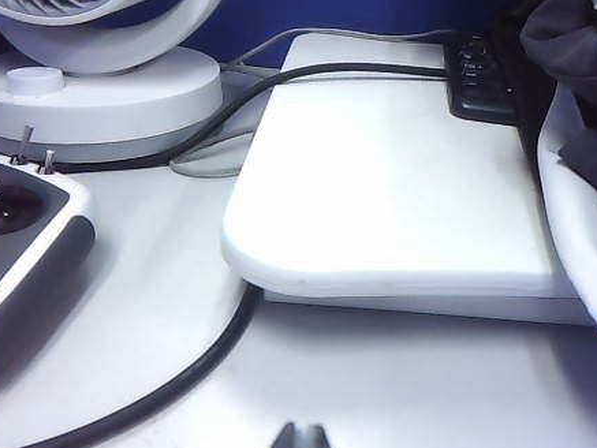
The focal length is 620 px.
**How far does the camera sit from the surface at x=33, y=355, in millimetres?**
333 millimetres

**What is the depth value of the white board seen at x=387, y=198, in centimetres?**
36.8 centimetres

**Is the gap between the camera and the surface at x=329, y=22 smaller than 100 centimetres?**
yes

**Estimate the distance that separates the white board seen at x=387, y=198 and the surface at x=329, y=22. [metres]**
0.413 metres

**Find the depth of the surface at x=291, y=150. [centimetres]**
41.9 centimetres

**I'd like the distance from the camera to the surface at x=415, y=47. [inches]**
26.4 inches

